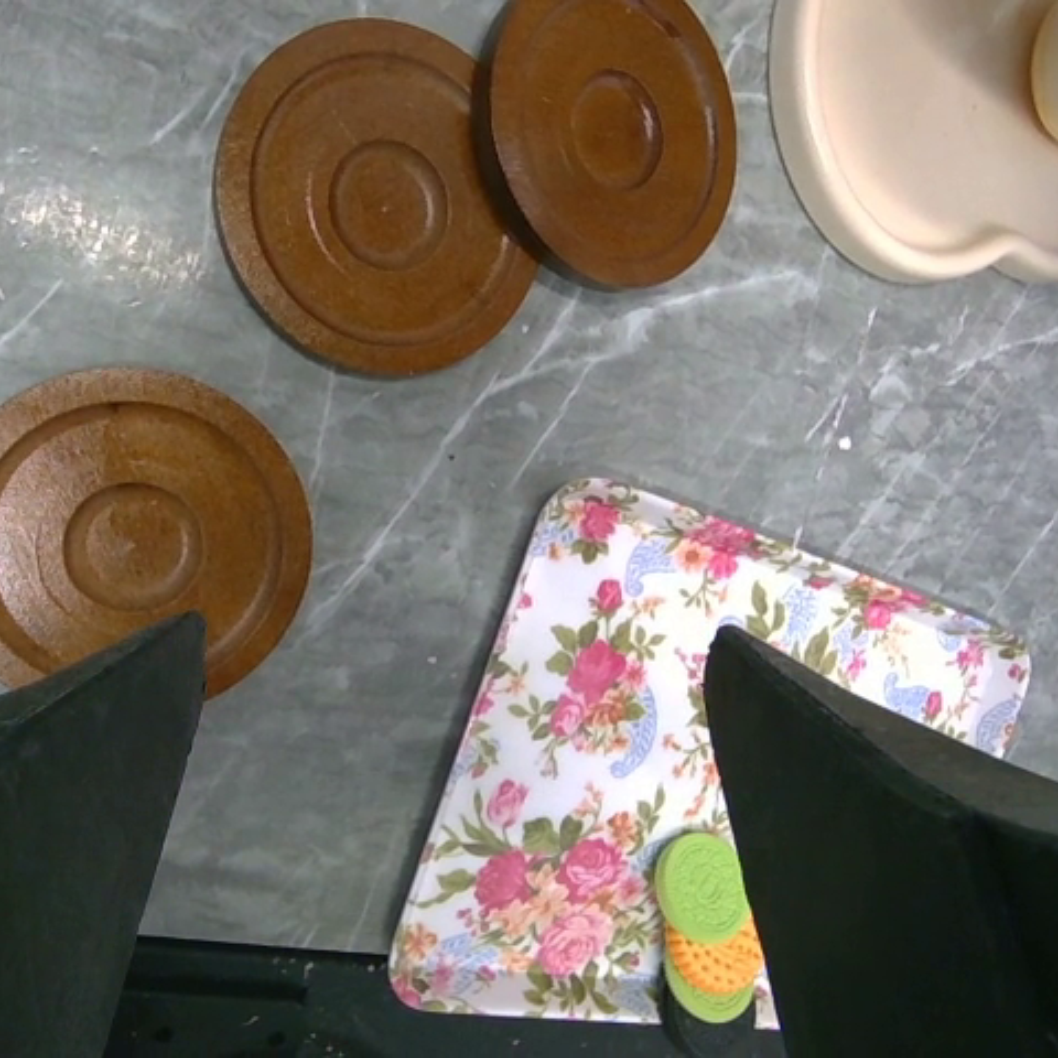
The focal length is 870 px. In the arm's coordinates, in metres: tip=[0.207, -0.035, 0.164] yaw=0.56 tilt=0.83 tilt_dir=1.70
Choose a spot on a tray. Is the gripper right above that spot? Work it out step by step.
Tray: pixel (585, 761)
Spot straight below the gripper: (285, 528)
Error right in the image ≈ 0.120 m
Error up in the image ≈ -0.102 m
Image right, in the arm's axes = (cos(yaw), sin(yaw)) = (cos(0.56), sin(0.56)) = (0.847, 0.531)
Image up, in the arm's axes = (-sin(yaw), cos(yaw)) = (-0.531, 0.847)
Move = error right × image right + error up × image up = 0.120 × (0.847, 0.531) + (-0.102) × (-0.531, 0.847) = (0.156, -0.023) m
Target = tip + move = (0.207, -0.035) + (0.156, -0.023) = (0.363, -0.058) m
Length of the move = √(0.156² + (-0.023)²) = 0.158 m
Lined up (within 0.02 m)? 0.158 ≥ 0.02, so no
